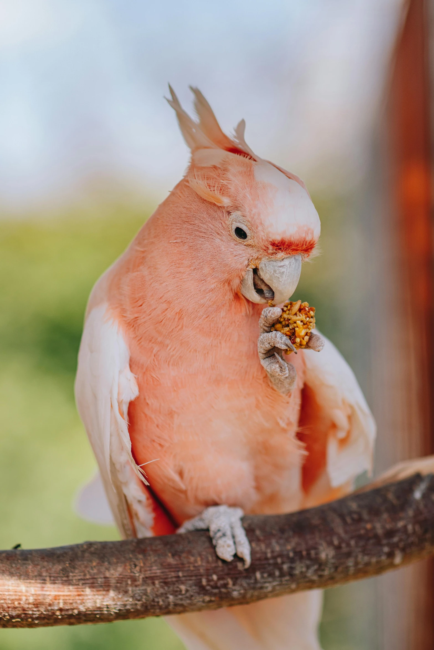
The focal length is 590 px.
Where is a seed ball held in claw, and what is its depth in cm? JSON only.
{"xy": [296, 323], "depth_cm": 26.1}
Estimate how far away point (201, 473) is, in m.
0.32
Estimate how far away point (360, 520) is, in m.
0.34
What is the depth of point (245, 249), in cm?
26.8
